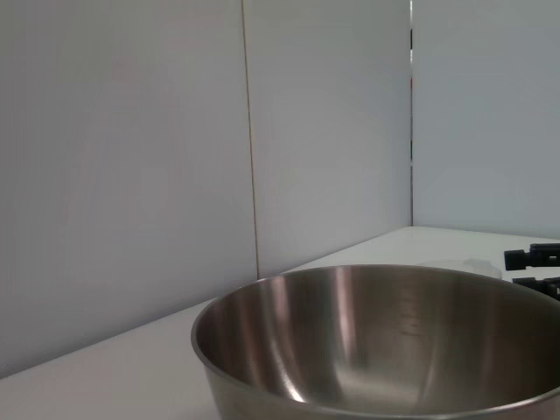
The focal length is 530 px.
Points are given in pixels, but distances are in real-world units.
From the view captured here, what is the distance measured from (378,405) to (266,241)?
0.345m

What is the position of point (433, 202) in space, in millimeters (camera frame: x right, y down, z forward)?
(280, -17, 941)

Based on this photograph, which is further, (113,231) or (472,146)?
(472,146)

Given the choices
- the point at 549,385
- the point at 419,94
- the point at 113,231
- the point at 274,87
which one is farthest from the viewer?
the point at 419,94

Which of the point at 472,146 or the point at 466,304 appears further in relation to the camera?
the point at 472,146

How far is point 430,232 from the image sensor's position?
0.914 meters

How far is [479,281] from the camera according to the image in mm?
379

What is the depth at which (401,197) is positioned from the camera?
0.941 metres

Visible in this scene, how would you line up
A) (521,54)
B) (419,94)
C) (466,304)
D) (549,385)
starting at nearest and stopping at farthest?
(549,385)
(466,304)
(521,54)
(419,94)

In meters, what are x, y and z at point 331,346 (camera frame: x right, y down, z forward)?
(0.043, 0.102, 0.405)

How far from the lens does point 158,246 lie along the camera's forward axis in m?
0.575

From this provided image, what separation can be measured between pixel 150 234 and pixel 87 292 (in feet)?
0.284

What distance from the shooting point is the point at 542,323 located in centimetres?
33.0

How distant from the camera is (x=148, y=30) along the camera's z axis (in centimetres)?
53.7

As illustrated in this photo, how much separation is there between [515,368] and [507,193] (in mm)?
567

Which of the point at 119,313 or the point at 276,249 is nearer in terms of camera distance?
the point at 119,313

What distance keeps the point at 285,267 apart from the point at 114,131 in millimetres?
313

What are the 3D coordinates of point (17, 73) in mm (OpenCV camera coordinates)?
(-215, -116, 451)

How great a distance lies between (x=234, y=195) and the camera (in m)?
0.649

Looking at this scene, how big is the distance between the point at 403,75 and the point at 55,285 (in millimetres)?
658

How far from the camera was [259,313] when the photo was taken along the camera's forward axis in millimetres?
383

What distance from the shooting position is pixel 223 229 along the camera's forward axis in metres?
0.641

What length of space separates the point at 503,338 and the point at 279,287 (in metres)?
0.157
